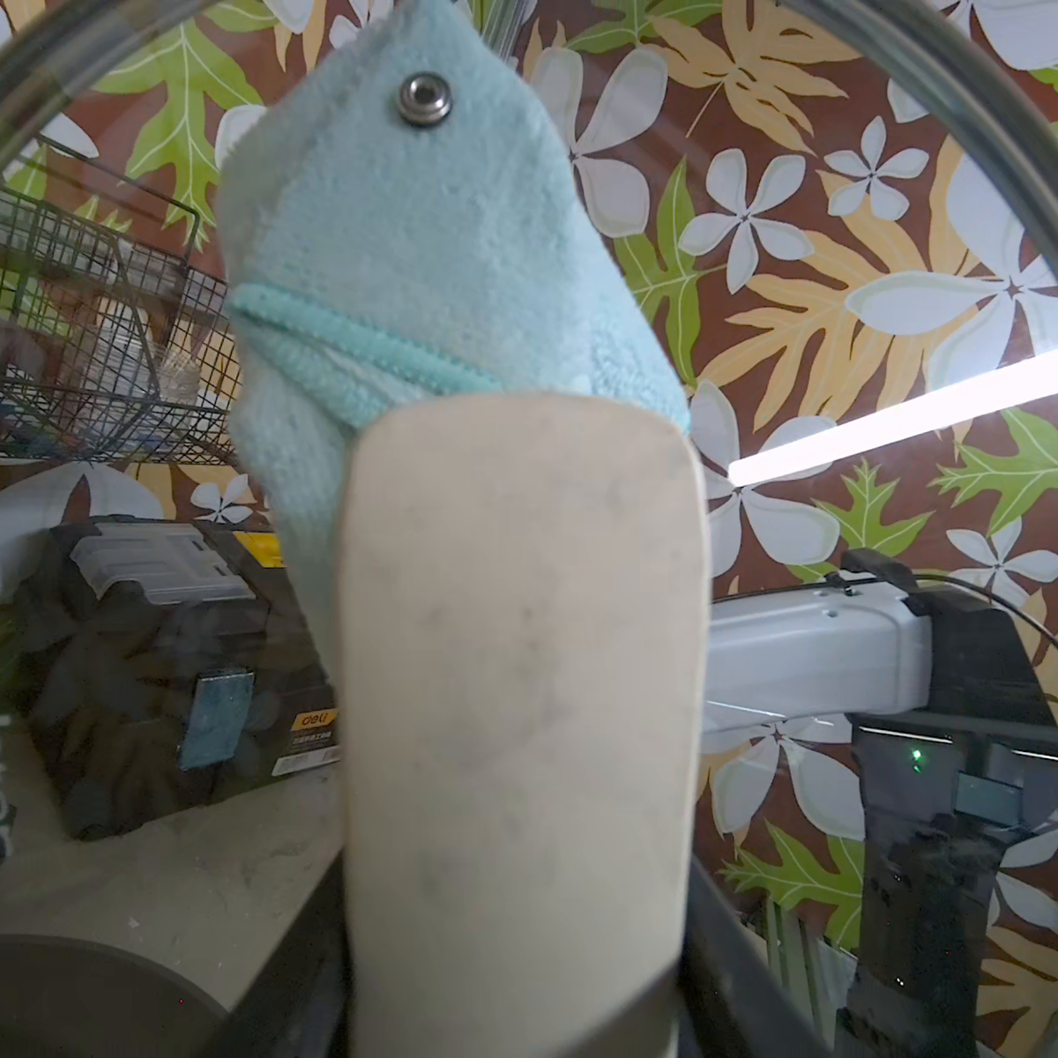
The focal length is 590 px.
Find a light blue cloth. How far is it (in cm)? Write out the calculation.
Pixel: (424, 273)
Edges: (242, 392), (589, 224)
Size in the image = sqrt((589 - 242)^2 + (392 - 224)^2) = 386 px
Real size ≈ 6.5 cm
Distance from the camera = focal length * real size / size in the image = 590 * 6.5 / 386 = 9.9 cm
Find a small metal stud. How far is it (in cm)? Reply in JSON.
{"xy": [424, 93], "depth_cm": 10.5}
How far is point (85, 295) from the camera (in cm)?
46.6
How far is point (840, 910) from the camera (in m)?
0.70
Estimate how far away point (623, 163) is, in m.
0.73
